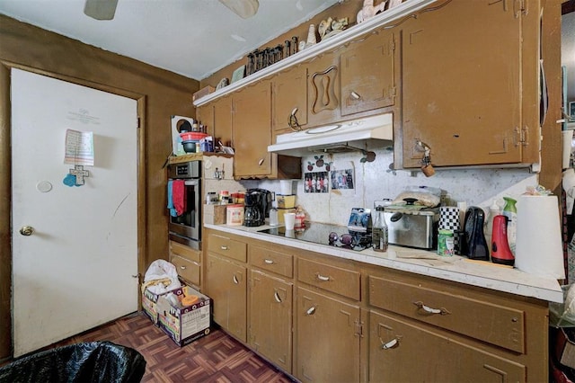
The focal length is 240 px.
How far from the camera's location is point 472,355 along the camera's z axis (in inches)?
38.5

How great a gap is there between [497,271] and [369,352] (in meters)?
0.71

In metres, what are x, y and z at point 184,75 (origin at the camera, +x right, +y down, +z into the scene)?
(-1.20, -1.35, 2.84)

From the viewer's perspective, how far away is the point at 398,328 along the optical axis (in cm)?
116

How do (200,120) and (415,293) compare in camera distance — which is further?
(200,120)

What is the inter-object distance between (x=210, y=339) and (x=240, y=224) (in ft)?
3.26

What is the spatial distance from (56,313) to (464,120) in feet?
10.4

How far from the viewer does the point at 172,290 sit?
7.06 feet

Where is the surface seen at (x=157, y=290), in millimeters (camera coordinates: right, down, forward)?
(-1223, 935, 2297)

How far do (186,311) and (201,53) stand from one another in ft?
7.78

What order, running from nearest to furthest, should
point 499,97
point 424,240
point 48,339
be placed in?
point 499,97, point 424,240, point 48,339

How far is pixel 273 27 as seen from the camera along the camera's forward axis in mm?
2064

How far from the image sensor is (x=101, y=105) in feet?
7.33

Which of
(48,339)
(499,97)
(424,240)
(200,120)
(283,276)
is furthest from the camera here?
(200,120)

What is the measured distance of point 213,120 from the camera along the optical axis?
2592mm

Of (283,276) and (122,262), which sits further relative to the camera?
(122,262)

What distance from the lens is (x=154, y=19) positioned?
1885 millimetres

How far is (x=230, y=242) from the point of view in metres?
1.98

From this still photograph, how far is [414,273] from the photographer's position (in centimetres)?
112

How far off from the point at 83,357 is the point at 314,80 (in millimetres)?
1972

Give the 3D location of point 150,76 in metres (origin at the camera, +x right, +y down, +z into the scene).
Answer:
(-1.43, -1.19, 2.54)

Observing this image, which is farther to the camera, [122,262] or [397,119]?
[122,262]

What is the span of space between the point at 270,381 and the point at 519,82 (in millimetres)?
2138
